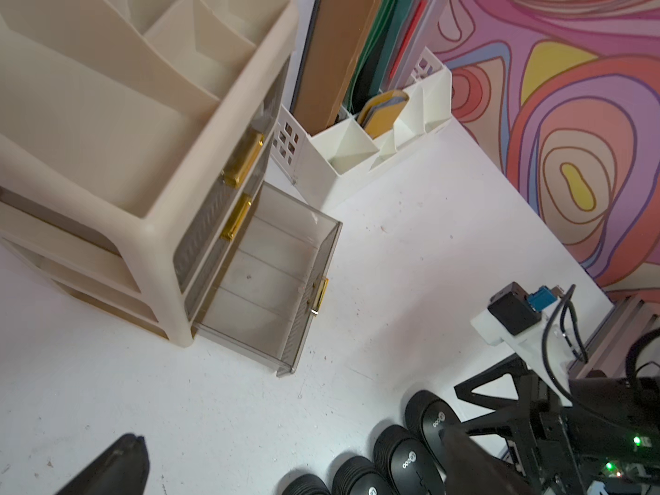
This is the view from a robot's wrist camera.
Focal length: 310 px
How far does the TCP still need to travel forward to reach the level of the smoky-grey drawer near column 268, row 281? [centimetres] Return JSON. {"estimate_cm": 30.5}
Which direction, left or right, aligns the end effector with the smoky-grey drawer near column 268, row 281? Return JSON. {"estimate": "left"}
